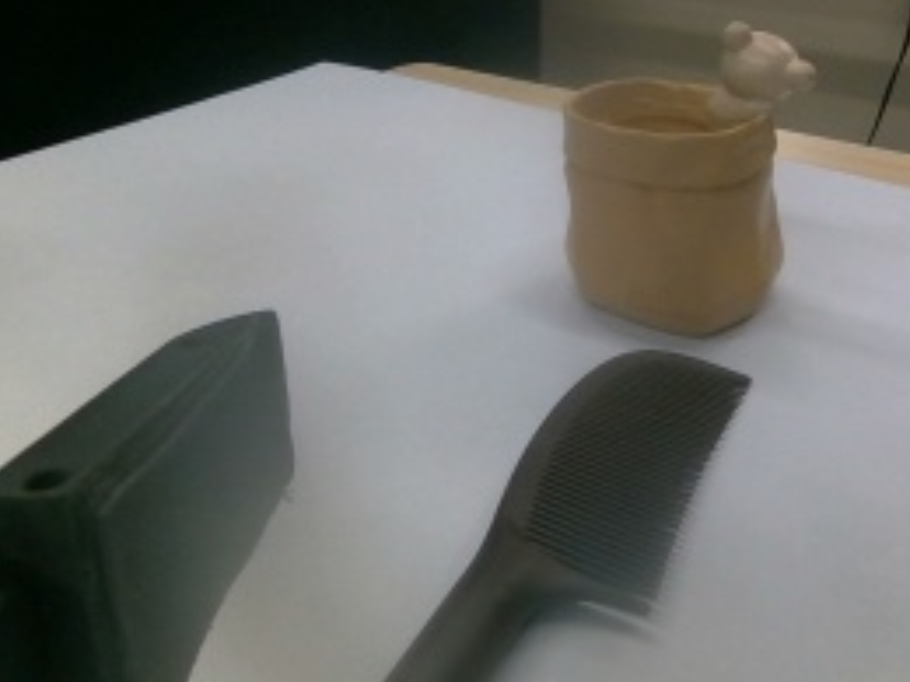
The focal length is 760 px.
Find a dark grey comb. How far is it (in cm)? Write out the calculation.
Position in the image: (579, 543)
Opposite edges: (502, 508), (651, 599)
Span in the image = sqrt((651 - 502)^2 + (599 - 508)^2) = 175 px
True span: about 4.6 cm
Distance = focal length * true span / span in the image = 760 * 4.6 / 175 = 20.0 cm
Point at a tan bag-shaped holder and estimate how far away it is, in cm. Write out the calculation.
Position in the image: (677, 236)
Opposite edges: (570, 211), (773, 204)
Span in the image = sqrt((773 - 570)^2 + (211 - 204)^2) = 203 px
True span: about 7.4 cm
Distance = focal length * true span / span in the image = 760 * 7.4 / 203 = 27.7 cm
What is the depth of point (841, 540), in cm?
20.3
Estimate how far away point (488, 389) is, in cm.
26.3
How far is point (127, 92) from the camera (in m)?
1.23
